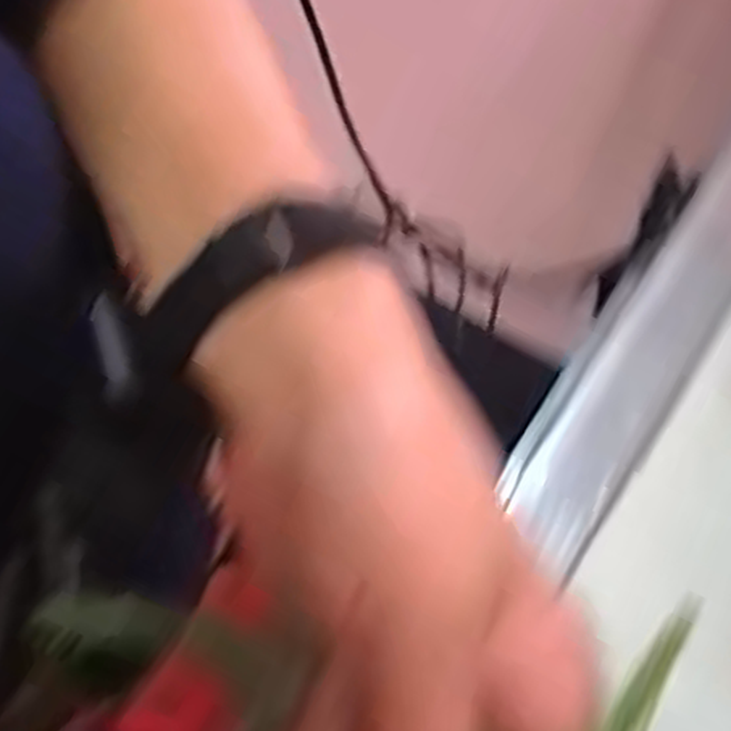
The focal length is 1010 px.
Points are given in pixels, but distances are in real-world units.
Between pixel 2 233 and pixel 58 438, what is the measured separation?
59mm

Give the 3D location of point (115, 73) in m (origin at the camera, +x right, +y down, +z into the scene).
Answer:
(-0.071, -0.083, 0.288)

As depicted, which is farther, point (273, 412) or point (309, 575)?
point (273, 412)

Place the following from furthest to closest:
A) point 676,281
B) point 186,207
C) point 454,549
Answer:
point 676,281 → point 186,207 → point 454,549

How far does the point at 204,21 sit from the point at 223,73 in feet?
0.058

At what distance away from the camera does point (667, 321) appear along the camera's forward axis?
1.143 ft

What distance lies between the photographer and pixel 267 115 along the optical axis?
288 mm

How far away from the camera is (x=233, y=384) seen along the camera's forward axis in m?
0.244

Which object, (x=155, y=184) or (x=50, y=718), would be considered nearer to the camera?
(x=155, y=184)

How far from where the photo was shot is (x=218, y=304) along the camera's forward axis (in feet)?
0.822

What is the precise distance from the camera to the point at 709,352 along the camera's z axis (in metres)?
0.341

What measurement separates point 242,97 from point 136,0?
0.042m

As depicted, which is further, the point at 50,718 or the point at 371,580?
the point at 50,718

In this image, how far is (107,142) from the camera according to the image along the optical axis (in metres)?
0.289

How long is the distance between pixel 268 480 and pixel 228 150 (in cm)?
10.4

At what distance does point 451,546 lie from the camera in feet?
0.660

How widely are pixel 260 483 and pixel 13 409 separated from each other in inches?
3.81

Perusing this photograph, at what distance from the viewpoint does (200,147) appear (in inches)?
11.20

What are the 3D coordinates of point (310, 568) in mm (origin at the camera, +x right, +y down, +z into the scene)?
(-11, 41, 210)

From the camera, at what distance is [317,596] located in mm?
208

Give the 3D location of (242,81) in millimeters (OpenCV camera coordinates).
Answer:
(-35, -82, 289)

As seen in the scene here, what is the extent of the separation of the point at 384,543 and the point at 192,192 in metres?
0.128

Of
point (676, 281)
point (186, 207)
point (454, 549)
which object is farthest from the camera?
point (676, 281)
